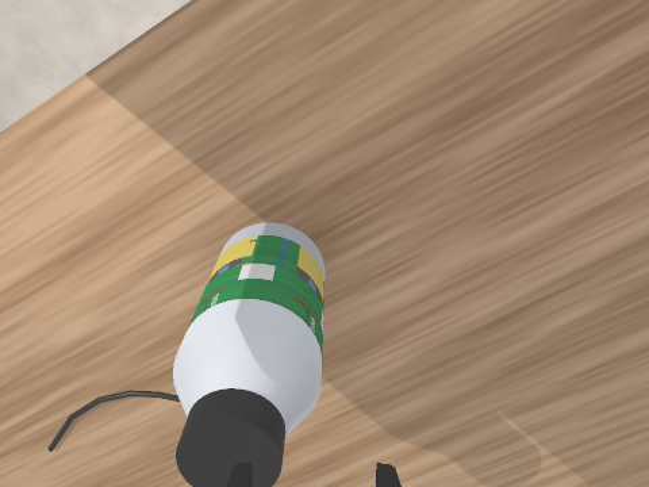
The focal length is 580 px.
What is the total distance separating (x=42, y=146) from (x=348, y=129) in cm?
13.2

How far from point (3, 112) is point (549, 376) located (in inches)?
38.17

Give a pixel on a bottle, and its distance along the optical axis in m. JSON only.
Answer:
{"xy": [250, 356], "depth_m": 0.176}

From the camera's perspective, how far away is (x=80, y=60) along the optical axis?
91.6 cm

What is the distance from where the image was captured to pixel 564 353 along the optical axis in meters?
0.285

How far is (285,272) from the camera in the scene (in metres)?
0.219

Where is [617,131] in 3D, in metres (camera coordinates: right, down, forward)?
(0.121, -0.046, 0.241)

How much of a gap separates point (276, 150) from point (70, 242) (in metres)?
0.107

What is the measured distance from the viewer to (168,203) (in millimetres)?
257

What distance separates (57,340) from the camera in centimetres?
28.7

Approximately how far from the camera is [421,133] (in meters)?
0.242

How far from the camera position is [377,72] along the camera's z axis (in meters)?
0.233

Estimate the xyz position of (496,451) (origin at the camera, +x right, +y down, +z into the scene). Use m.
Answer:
(0.092, 0.111, 0.311)

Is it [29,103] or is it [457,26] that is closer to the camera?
[457,26]

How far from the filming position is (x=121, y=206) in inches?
10.15

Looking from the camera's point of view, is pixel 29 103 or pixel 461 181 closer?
pixel 461 181

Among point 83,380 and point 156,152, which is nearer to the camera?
point 156,152

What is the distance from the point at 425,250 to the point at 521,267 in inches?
1.78
